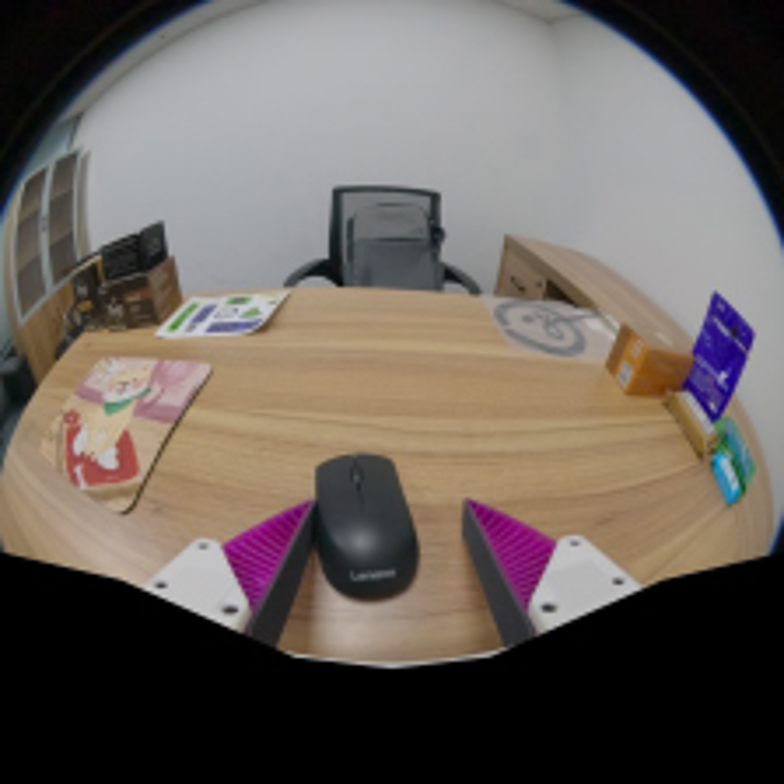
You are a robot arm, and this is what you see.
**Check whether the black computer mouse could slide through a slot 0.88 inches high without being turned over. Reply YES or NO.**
NO

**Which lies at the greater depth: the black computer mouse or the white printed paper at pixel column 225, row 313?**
the white printed paper

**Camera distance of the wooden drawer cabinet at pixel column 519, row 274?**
39.3 inches

